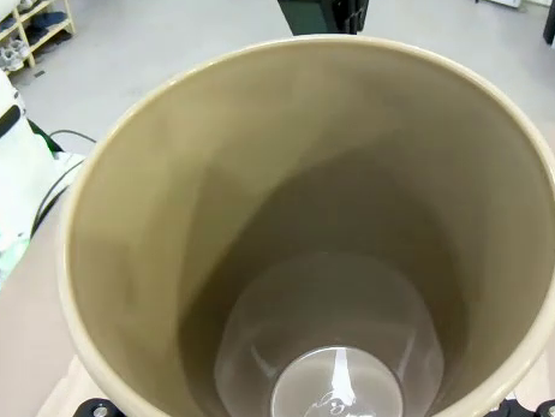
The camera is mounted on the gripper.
[request] What depth does the camera see the spot at (34, 226) at?
1) 0.550 m 2) 1.154 m
[reply] 1)
[request] What's the distance from my viewpoint to the spot at (209, 28)?
1) 1.390 m 2) 2.686 m
[reply] 2)
[request] What distance is the spot at (272, 285) from the camera at?
1) 0.452 m 2) 0.266 m 3) 0.157 m
[reply] 3)
[request] The spot at (297, 183) is how far from the camera?
1) 0.138 m 2) 0.082 m
[reply] 1)
[request] please estimate depth for the spot at (145, 255)
1) 0.057 m 2) 0.113 m
[reply] 2)
[request] What's the straight distance from the spot at (261, 13) over to the spot at (209, 28)?
1) 0.228 m 2) 0.380 m
[reply] 2)
[request] How far into the scene is the spot at (371, 9), counting from the camera?
1) 1.894 m 2) 4.215 m 3) 6.287 m 4) 2.825 m
[reply] 4)
[request] Does the gap between the lens and the spot at (261, 13) exceed 6 m?
1) No 2) Yes
[reply] 1)
